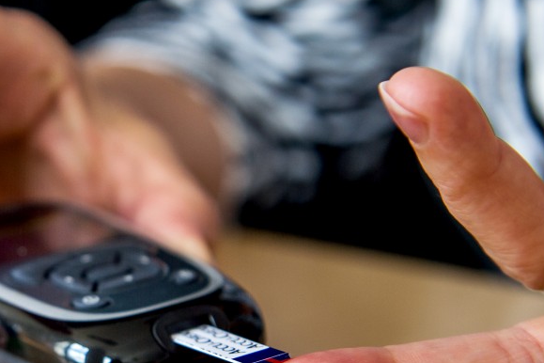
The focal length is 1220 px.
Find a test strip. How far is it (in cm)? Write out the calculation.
Position in the image: (229, 346)
Endpoints: (173, 334), (287, 359)
Size in pixels = sqrt((287 - 173)^2 + (359 - 334)^2) = 117 px
True size ≈ 2.2 cm
Depth = focal length * true size / size in pixels = 1220 * 2.2 / 117 = 22.9 cm
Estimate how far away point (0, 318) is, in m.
0.25
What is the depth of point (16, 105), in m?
0.34
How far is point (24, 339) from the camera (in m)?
0.24
